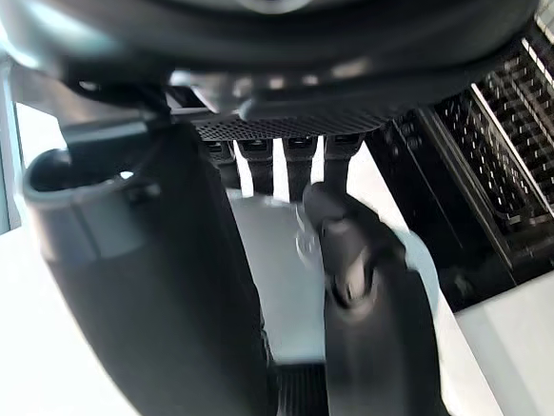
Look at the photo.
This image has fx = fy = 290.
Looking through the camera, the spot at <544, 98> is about 44.4 cm away.
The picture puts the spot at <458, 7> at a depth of 4.0 cm.
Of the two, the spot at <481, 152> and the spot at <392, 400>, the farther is the spot at <481, 152>.
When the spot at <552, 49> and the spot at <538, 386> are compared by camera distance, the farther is the spot at <552, 49>.
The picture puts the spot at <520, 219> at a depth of 40.4 cm.
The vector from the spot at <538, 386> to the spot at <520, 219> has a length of 21.9 cm.
